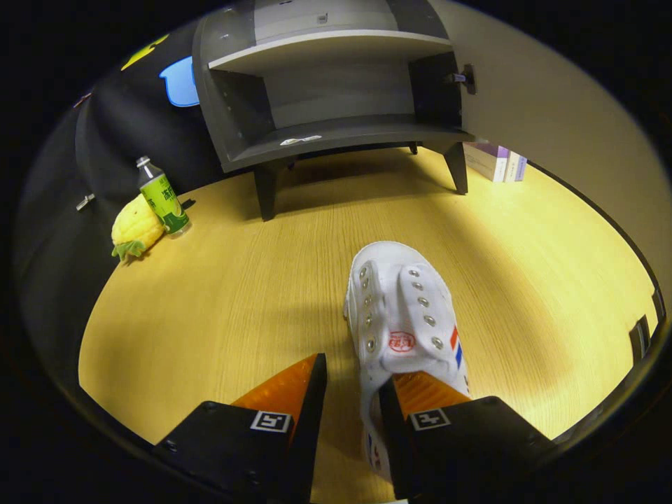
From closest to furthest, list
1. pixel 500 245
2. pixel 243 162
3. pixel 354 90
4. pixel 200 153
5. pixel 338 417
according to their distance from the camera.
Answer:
pixel 338 417, pixel 500 245, pixel 243 162, pixel 354 90, pixel 200 153

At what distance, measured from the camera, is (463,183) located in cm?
33.0

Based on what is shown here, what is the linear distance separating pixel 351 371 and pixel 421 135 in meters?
0.331

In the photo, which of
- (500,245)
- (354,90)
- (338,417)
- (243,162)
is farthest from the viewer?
(354,90)

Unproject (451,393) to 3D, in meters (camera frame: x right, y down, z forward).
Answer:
(0.054, 0.076, 0.078)

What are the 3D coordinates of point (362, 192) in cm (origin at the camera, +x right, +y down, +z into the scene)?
(4.7, -12.3, 39.6)

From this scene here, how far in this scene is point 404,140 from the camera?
0.869 ft

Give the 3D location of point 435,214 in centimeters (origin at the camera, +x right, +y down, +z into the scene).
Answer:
(14.5, -6.5, 31.4)

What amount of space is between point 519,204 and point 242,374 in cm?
50.1

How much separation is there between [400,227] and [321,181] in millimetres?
229

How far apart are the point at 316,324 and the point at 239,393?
0.381ft

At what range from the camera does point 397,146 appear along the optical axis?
58.1 cm

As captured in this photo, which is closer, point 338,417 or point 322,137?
point 338,417

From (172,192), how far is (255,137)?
0.220 meters

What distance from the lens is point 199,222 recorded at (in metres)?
0.429

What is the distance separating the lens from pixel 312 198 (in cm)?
40.5

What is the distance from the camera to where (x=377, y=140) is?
0.875 ft

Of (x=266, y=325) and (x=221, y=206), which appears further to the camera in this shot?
(x=221, y=206)

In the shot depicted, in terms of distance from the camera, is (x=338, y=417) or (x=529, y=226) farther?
(x=529, y=226)

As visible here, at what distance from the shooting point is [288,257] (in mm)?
296

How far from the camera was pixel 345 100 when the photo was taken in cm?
43.7

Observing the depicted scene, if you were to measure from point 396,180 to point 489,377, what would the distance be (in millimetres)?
402

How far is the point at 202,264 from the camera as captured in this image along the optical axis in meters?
0.316
